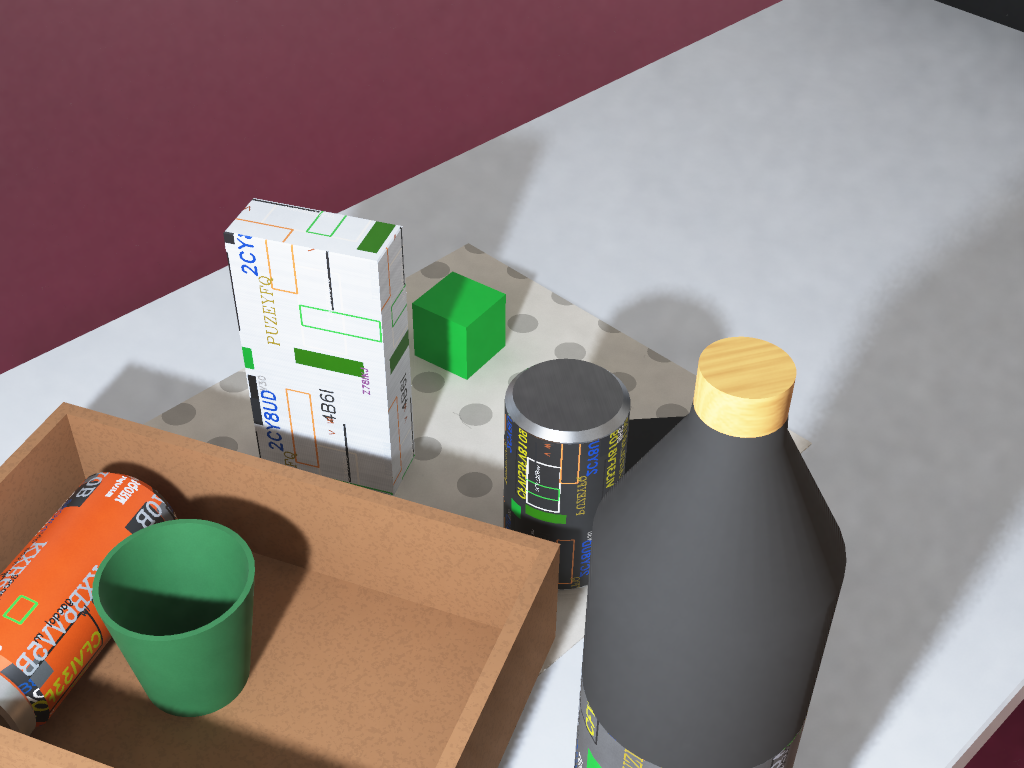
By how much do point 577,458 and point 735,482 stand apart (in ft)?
0.842

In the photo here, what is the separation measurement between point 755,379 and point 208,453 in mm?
394

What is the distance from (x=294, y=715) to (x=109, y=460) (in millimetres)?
191

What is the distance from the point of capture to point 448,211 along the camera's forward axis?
40.38 inches

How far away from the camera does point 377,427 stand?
0.749 m

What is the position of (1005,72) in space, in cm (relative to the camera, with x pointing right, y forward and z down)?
(46.7, 121.7, -29.5)

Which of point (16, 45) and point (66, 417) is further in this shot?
point (16, 45)

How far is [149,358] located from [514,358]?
25.1 centimetres

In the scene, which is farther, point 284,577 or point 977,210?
point 977,210

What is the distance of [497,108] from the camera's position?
9.325 ft

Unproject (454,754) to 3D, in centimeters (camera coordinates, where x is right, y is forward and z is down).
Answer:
(-2.5, 56.1, 16.2)

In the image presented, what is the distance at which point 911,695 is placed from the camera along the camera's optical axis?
67.9 centimetres

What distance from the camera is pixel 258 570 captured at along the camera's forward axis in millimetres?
734

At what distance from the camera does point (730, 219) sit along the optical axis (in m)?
1.021

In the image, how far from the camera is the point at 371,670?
682mm

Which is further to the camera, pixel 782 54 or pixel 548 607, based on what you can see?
pixel 782 54

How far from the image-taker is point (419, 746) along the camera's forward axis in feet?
2.122

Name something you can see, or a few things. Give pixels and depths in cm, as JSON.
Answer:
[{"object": "box", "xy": [325, 341], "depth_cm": 71.8}, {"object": "bottle", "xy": [710, 583], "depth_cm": 41.1}]
